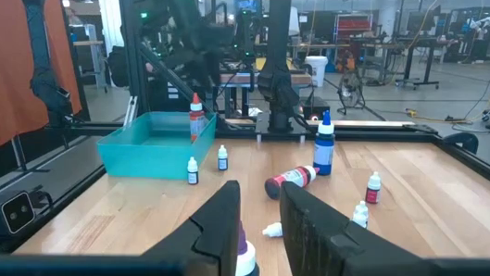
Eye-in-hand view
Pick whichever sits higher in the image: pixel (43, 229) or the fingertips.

In the image, the fingertips appear higher than pixel (43, 229).

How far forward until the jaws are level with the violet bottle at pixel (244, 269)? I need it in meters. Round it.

About 0.07 metres, forward only.

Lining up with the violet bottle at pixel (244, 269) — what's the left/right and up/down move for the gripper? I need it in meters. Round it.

It needs 0.00 metres to the left and 0.10 metres down.

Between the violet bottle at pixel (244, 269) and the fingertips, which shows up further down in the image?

In the image, the violet bottle at pixel (244, 269) appears further down.

